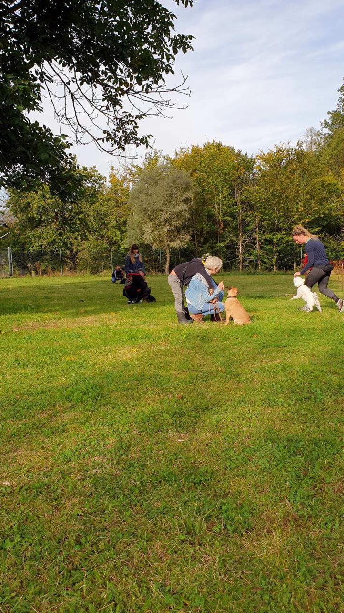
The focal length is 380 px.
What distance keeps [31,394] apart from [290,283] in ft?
63.2

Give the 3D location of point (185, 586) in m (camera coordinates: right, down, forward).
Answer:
(0.06, 1.28, 1.74)

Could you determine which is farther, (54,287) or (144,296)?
(54,287)

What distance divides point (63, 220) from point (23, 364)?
6617 millimetres

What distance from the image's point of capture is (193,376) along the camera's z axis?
4664 millimetres

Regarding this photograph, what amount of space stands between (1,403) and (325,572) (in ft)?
10.7

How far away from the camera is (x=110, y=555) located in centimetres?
192

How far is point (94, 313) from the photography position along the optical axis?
10151 mm

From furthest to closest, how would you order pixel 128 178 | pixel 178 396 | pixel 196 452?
pixel 128 178
pixel 178 396
pixel 196 452

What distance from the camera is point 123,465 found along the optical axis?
2748 millimetres

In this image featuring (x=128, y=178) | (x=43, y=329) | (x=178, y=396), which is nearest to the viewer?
(x=178, y=396)

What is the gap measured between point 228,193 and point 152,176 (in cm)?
730

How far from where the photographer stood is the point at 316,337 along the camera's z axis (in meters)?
6.78

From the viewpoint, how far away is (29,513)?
2239 millimetres

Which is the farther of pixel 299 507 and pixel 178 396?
pixel 178 396

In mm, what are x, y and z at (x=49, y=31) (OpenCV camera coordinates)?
(-2903, -6513, 9016)

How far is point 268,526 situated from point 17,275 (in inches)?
1348

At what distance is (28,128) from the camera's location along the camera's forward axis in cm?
746

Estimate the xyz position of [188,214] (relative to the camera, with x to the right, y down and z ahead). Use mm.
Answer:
(1491, -8137, 33514)

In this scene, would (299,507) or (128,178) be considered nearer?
(299,507)

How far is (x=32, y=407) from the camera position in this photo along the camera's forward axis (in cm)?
380

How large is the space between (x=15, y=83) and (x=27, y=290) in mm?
12059

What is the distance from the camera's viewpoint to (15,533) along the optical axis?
2084mm
